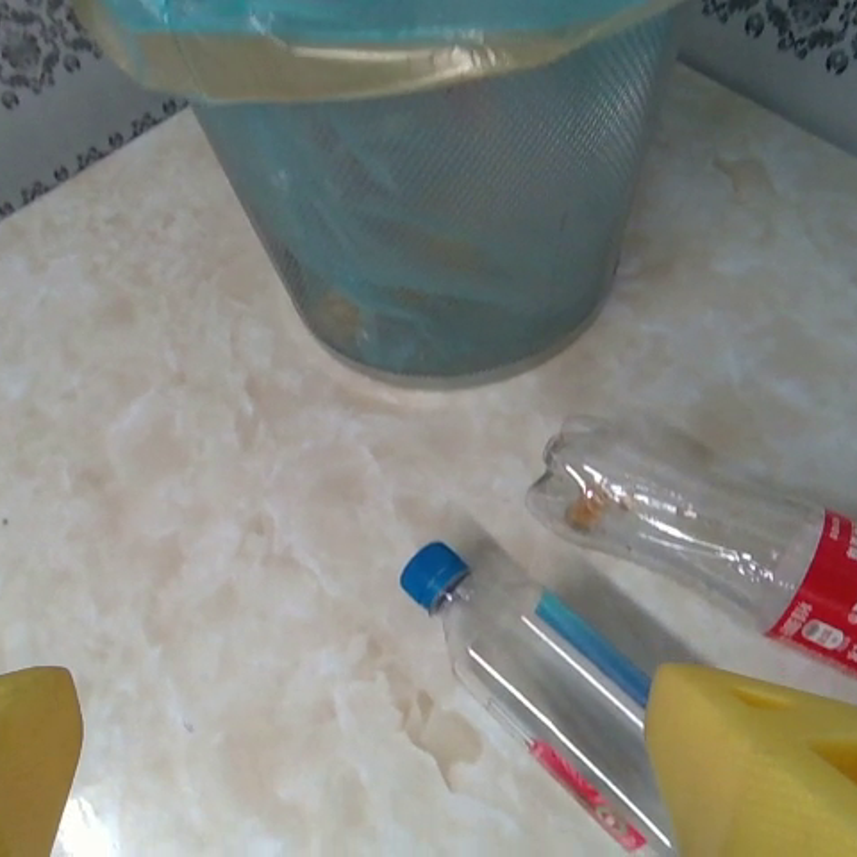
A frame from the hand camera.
To get to the blue-capped bottle at pixel [538, 663], must the red-labelled bottle at pixel [716, 538] move right or left in the picture?
1. right 2. left
2

Is the red-labelled bottle at pixel [716, 538] to the right of the bin at pixel [449, 215] or to the left of it, in the image?
1. left 2. right
2

relative to the red-labelled bottle at pixel [716, 538], is the bin at pixel [449, 215] down or up in the photo
1. up 2. down
1

Which direction in the image, down or up, should the blue-capped bottle at pixel [538, 663] be moved toward the bin at pixel [449, 215]?
1. up 2. down
1

